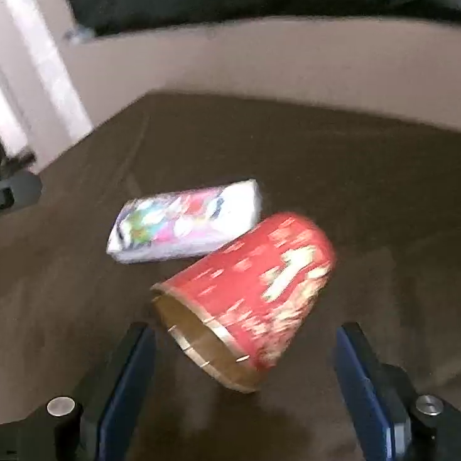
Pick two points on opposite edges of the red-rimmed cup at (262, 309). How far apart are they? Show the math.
True size ≈ 6.0 cm
Opposite edges: (225, 246), (286, 348)
Size in pixels = √((286 − 225)² + (348 − 246)²) = 119 px
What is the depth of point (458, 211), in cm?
25.1
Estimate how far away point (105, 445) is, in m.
0.065
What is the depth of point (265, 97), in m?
0.464
